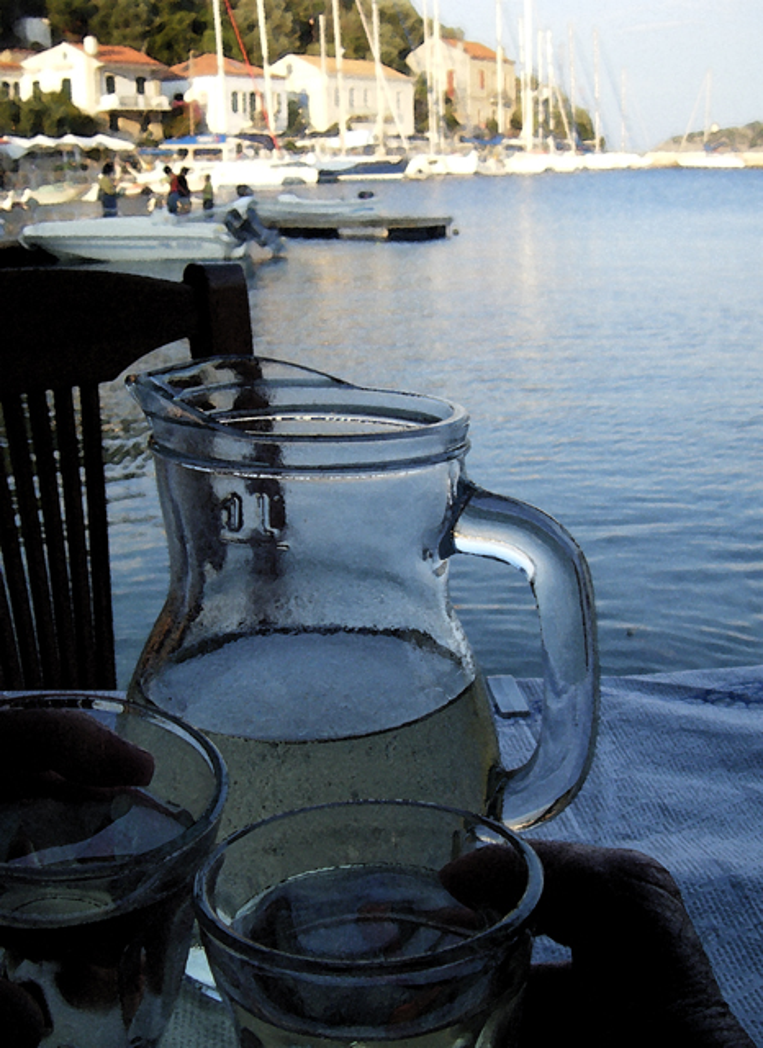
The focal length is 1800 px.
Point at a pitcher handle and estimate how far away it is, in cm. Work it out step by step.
Pixel: (557, 641)
Opposite edges: (524, 503), (564, 808)
Size in the image = √((564 - 524)² + (808 - 503)²) = 308 px
Physical size ≈ 9.0 cm
Distance = focal length · physical size / size in the image = 1800 · 9.0 / 308 = 52.6 cm
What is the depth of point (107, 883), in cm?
40.9
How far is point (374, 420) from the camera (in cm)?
58.2
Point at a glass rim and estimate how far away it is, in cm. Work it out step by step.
Pixel: (354, 963)
Opposite edges: (197, 914), (541, 891)
Size in the image = √((541 - 197)² + (914 - 891)²) = 345 px
Physical size ≈ 7.5 cm
Distance = focal length · physical size / size in the image = 1800 · 7.5 / 345 = 39.1 cm
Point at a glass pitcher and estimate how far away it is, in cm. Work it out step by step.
Pixel: (347, 596)
Opposite edges: (161, 370), (534, 822)
Size in the image = √((534 - 161)² + (822 - 370)²) = 586 px
Physical size ≈ 17.1 cm
Distance = focal length · physical size / size in the image = 1800 · 17.1 / 586 = 52.5 cm
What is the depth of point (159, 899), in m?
0.421
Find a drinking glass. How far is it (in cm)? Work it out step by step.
Pixel: (365, 929)
Opposite edges: (198, 916), (529, 945)
Size in the image = √((529 - 198)² + (945 - 916)²) = 332 px
Physical size ≈ 7.6 cm
Distance = focal length · physical size / size in the image = 1800 · 7.6 / 332 = 41.2 cm
